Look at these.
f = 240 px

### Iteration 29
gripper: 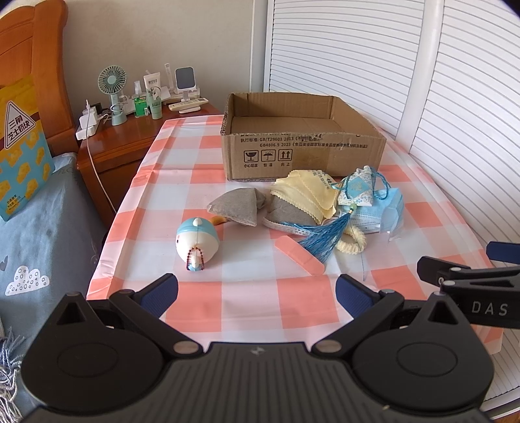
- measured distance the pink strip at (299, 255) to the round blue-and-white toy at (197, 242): 0.110 m

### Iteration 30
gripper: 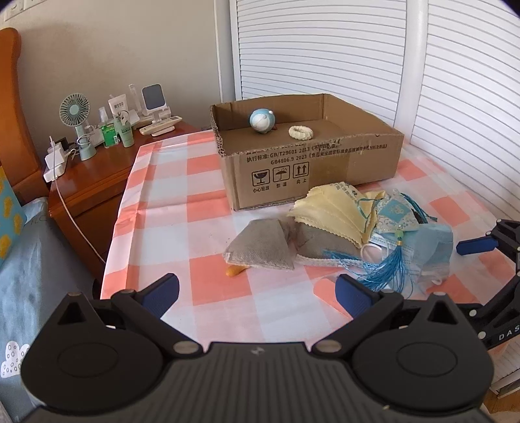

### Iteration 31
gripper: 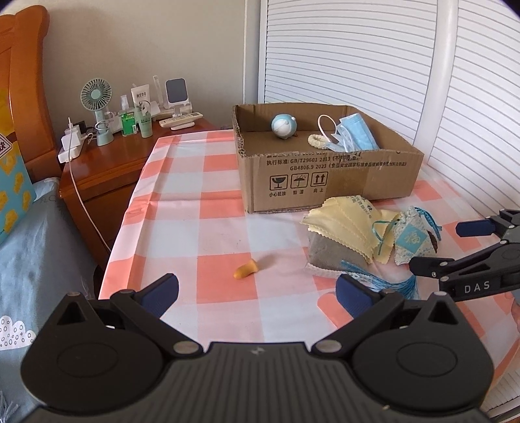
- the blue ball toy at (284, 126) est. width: 0.046 m

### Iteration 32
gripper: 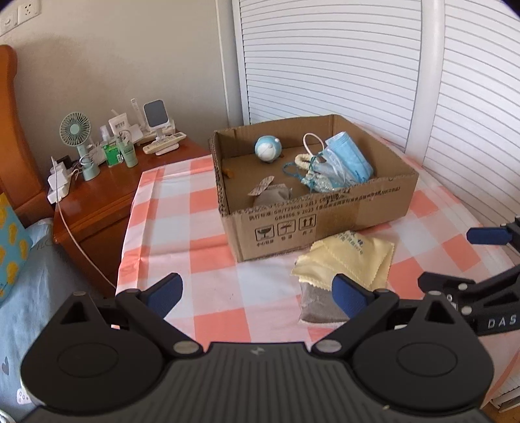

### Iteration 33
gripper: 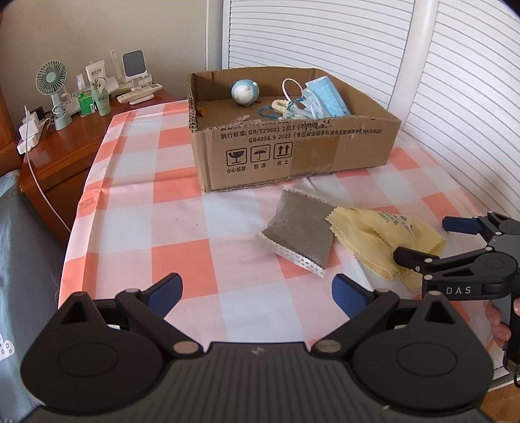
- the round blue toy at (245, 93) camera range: 0.353 m
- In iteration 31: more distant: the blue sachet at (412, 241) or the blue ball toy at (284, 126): The blue ball toy
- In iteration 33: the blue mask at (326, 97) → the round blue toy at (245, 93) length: 0.133 m
